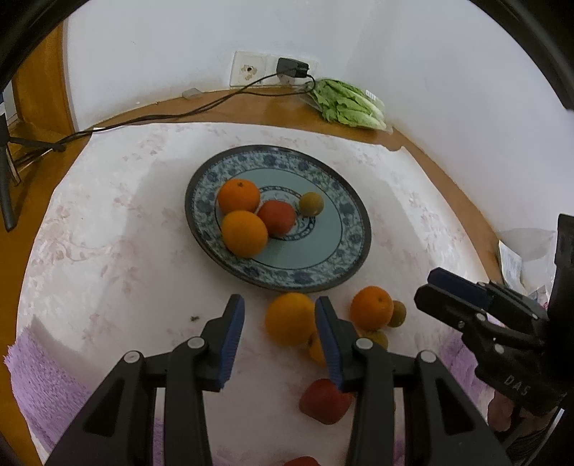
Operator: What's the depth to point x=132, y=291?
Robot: I'd say 0.134 metres.
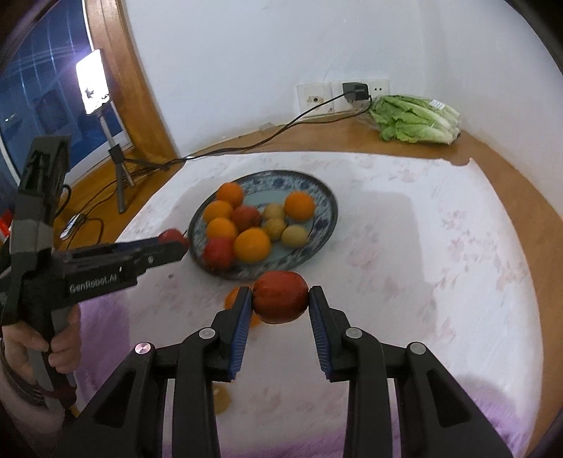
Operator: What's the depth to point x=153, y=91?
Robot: I'd say 0.353 metres.
